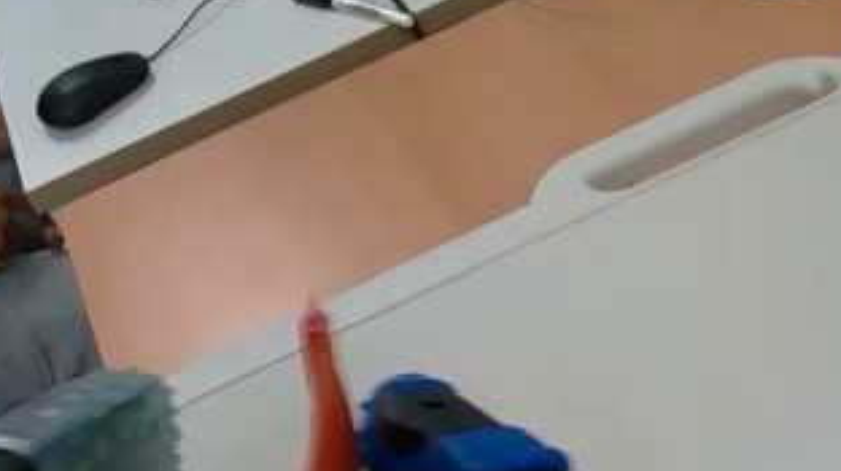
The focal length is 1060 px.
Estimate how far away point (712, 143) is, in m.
0.409
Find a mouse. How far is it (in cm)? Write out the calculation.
Pixel: (92, 84)
Edges: (41, 120), (140, 54)
Span in pixels = √((140 − 41)² + (120 − 54)²) = 119 px
Physical span ≈ 10.2 cm
Distance from the camera = focal length × physical span ÷ span in pixels = 1060 × 10.2 ÷ 119 = 90.9 cm
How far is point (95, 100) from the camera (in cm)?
88.8
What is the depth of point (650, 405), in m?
0.329
